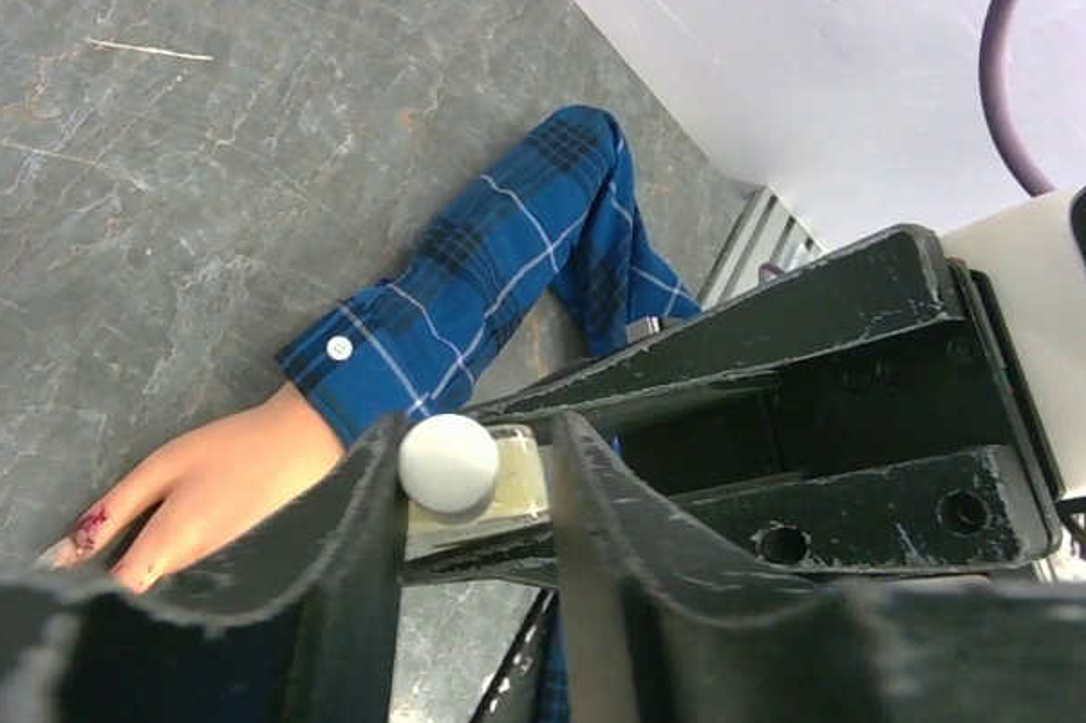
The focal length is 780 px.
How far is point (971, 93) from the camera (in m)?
0.635
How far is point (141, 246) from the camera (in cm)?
41.1
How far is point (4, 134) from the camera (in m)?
0.390
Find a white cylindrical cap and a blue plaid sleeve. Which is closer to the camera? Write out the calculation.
White cylindrical cap: pixel (450, 461), depth ≈ 12.3 cm
Blue plaid sleeve: pixel (541, 228), depth ≈ 51.8 cm
Comparison: 12.3 < 51.8
Answer: white cylindrical cap
